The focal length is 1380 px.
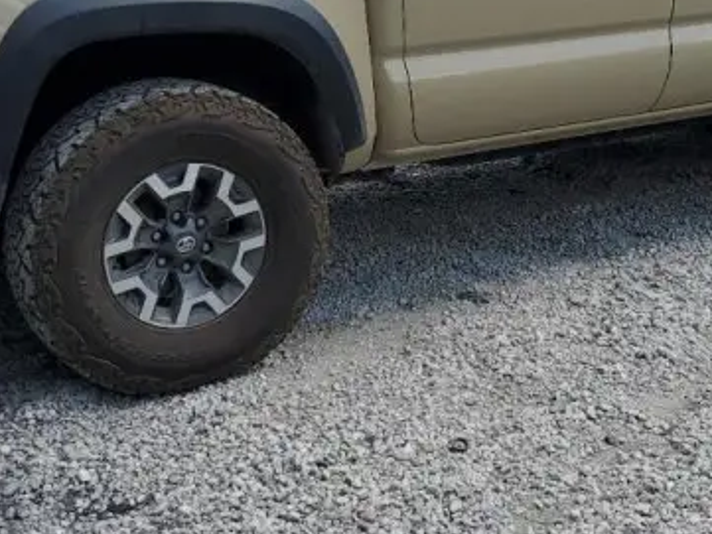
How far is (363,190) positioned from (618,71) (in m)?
1.73

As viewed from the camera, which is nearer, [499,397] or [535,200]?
[499,397]

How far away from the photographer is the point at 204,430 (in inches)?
148

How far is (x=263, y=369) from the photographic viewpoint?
4.14 meters

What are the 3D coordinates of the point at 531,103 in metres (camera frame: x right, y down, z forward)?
(0.56, -0.52, 4.35)

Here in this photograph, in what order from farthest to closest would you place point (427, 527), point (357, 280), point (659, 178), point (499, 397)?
point (659, 178) > point (357, 280) > point (499, 397) > point (427, 527)

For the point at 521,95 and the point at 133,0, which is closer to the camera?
the point at 133,0

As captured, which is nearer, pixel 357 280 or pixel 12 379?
pixel 12 379

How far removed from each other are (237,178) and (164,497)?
3.10 feet

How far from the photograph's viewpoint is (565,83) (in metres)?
4.39

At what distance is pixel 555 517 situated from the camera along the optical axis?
3247mm

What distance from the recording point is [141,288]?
12.6 ft

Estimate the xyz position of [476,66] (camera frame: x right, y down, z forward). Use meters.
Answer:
(0.37, -0.62, 4.22)

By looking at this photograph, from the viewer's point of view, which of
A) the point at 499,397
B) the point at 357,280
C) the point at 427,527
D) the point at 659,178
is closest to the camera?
the point at 427,527

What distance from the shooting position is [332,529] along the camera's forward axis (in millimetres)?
3245

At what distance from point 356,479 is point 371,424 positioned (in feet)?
1.04

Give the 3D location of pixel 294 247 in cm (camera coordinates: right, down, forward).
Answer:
(-18, -6, 400)

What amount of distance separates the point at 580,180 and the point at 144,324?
2635 millimetres

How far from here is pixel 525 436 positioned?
365 centimetres

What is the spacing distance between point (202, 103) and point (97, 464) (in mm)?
998

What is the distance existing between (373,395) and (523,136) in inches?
41.0

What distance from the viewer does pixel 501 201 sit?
5674 millimetres

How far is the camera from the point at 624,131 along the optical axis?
477 cm
